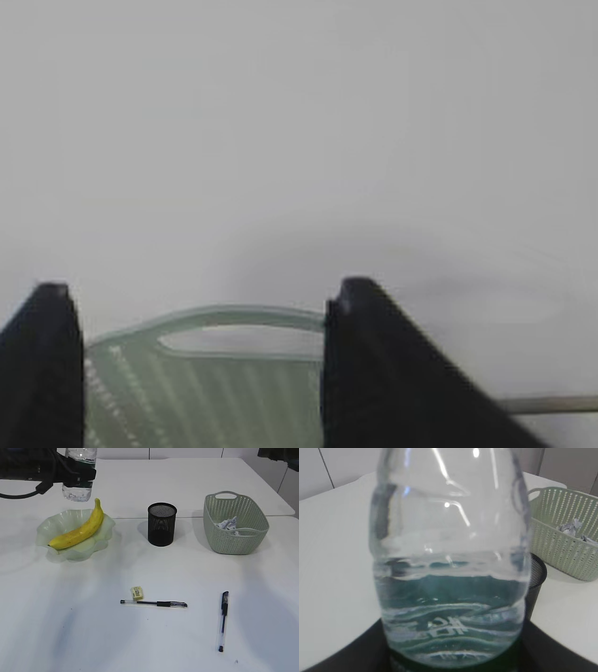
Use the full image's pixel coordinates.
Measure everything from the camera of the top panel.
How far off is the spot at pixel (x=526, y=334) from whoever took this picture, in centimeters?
roughly 39.4 cm
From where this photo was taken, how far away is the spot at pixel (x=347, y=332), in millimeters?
roughly 104 mm
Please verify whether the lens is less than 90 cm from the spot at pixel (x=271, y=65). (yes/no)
yes
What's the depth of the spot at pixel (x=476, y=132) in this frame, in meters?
roughly 0.457 m
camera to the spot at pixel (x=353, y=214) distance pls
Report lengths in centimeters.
roughly 44.2 cm
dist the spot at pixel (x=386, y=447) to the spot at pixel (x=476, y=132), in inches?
roughly 14.9 in
